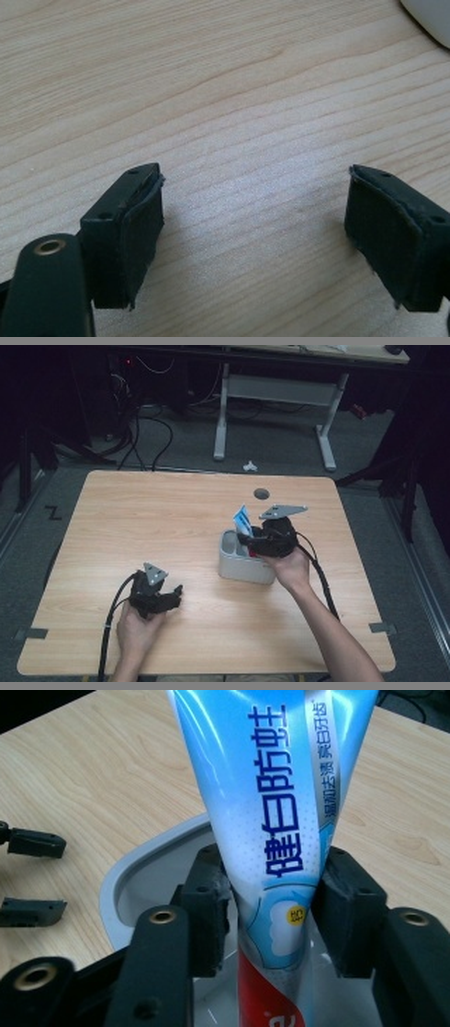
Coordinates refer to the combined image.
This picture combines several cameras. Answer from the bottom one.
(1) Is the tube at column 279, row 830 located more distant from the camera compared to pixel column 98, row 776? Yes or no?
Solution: No.
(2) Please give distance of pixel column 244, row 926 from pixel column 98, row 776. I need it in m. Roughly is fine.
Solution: 0.33 meters.
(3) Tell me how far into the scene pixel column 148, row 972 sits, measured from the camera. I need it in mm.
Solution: 54 millimeters.
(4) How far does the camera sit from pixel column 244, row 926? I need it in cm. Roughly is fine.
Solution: 7 centimeters.
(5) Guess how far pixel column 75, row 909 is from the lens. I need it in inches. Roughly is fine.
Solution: 10 inches.
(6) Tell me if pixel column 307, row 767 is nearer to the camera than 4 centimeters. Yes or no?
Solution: No.
